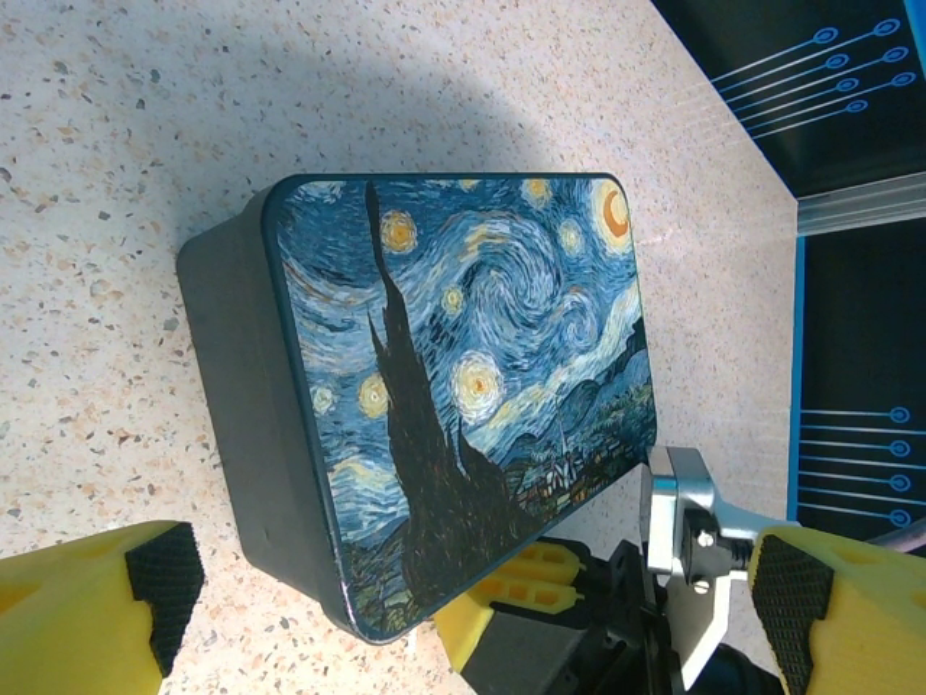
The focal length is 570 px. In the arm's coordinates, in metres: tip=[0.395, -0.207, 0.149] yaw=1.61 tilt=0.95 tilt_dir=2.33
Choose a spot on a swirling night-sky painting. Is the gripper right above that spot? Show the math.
Swirling night-sky painting: pixel (510, 274)
Spot straight below the gripper: (180, 475)
Gap right in the picture ≈ 0.078 m
Gap up in the picture ≈ 0.068 m
Picture right, in the arm's axes = (cos(yaw), sin(yaw)) = (cos(1.61), sin(1.61)) = (-0.039, 0.999)
Picture up, in the arm's axes = (-sin(yaw), cos(yaw)) = (-0.999, -0.039)
Move = gap right · picture right + gap up · picture up = 0.078 · (-0.039, 0.999) + 0.068 · (-0.999, -0.039) = (-0.071, 0.075) m
Target = tip + move = (0.395, -0.207) + (-0.071, 0.075) = (0.324, -0.132) m
Length of the move = √((-0.071)² + 0.075²) = 0.103 m
Lined up (within 0.02 m)? 0.103 ≥ 0.02, so no
